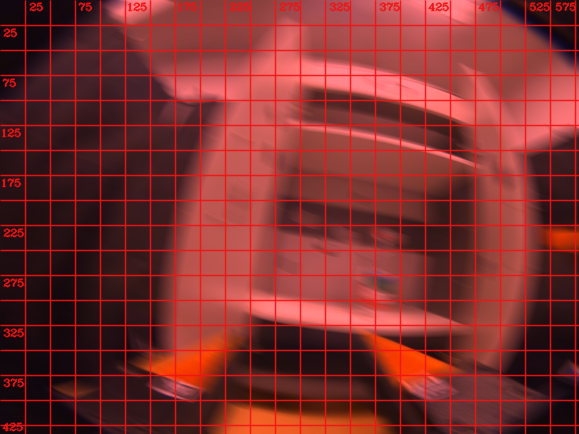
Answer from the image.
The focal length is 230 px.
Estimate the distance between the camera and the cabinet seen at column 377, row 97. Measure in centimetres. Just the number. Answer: 49.2
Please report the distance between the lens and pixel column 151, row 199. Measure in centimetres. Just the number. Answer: 91.8
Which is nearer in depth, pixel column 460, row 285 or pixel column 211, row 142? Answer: pixel column 211, row 142
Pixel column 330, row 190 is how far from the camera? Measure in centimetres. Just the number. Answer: 71.3
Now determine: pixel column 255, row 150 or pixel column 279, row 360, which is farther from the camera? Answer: pixel column 279, row 360
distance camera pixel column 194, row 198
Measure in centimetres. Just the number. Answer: 17.3
